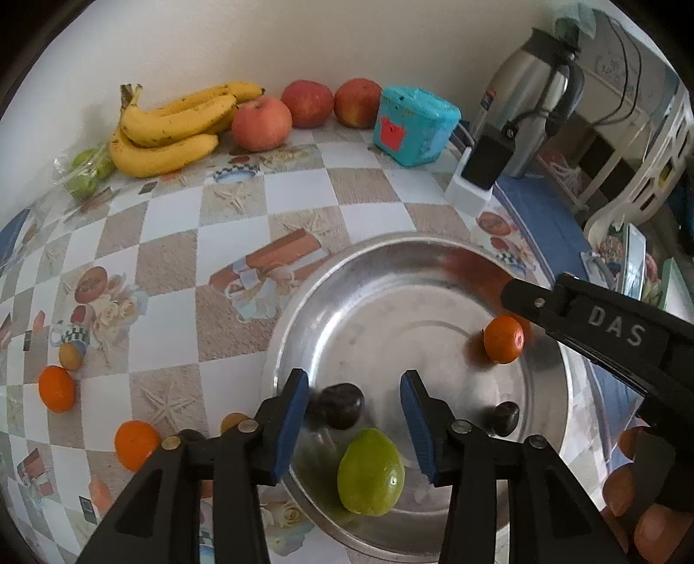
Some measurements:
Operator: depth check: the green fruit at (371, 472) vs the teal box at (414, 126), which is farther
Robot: the teal box
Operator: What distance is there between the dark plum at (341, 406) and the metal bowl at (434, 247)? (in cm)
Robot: 13.6 cm
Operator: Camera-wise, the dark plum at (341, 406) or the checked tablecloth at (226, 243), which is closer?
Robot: the dark plum
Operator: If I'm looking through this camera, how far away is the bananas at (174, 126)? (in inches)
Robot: 7.8 in
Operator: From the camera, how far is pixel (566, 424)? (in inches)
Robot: 5.6 in
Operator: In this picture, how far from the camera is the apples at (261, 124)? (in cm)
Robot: 22.9 cm
